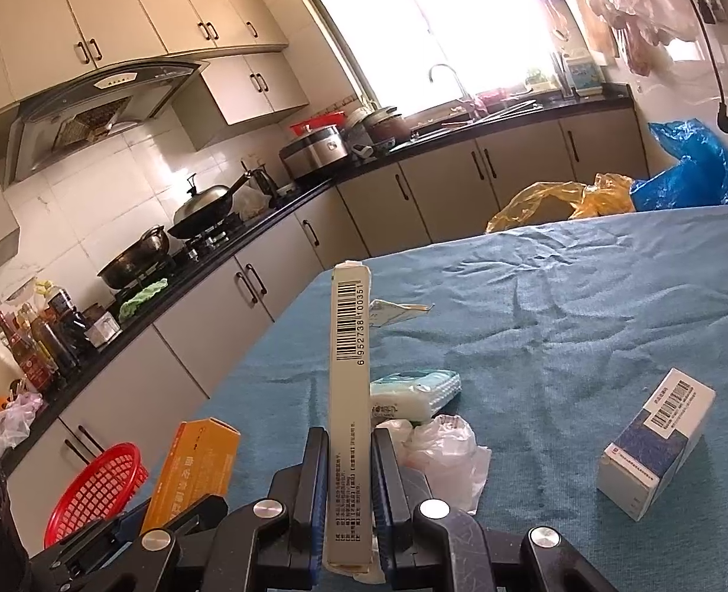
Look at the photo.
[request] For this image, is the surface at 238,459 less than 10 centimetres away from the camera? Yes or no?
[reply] no
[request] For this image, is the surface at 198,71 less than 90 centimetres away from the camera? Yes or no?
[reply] no
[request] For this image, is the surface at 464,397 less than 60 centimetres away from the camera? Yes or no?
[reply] yes
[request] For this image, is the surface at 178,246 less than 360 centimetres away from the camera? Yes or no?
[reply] yes
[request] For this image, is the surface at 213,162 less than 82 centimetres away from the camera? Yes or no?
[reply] no
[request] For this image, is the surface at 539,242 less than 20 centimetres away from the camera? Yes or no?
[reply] no
